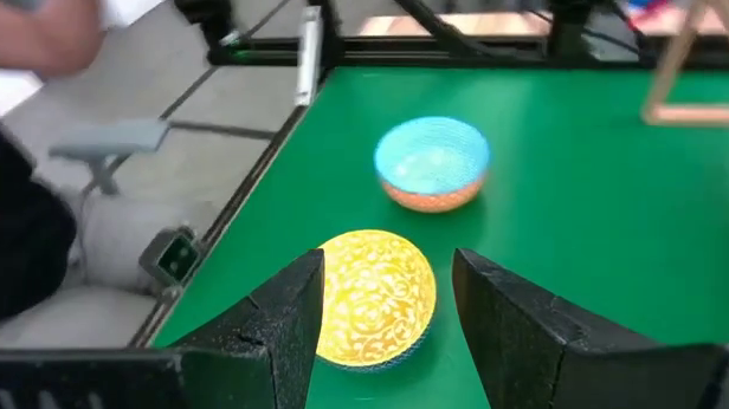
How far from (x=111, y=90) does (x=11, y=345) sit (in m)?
2.901

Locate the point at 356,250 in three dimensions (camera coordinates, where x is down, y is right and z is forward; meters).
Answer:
(0.042, -0.007, 0.361)

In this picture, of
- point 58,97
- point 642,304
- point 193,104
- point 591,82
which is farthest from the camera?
point 58,97

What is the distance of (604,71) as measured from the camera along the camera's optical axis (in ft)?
1.766

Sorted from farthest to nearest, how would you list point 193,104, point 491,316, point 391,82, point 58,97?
1. point 58,97
2. point 193,104
3. point 391,82
4. point 491,316

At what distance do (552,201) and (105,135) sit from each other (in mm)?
871

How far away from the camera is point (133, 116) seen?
254.7 cm

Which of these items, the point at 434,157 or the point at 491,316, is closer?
the point at 491,316

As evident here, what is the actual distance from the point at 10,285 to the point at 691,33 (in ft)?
3.045

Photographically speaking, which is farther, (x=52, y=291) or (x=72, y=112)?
(x=72, y=112)

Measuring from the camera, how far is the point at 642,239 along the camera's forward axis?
14.27 inches

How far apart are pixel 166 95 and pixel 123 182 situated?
88.0cm

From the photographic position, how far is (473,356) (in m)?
0.093

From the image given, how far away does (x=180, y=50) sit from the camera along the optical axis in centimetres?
314.5

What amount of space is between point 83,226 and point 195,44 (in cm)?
294.4

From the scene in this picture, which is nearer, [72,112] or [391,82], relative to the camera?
[391,82]

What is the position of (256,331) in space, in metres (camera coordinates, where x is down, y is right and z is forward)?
(0.021, -0.017, 0.062)

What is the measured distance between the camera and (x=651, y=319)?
1.031ft

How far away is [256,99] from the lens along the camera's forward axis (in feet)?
7.846

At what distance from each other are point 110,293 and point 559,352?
30.75 inches

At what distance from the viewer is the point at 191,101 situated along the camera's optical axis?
2536 millimetres

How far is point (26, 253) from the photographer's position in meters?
0.597

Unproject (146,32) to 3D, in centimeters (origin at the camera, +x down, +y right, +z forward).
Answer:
(-162.4, -206.1, 360.9)
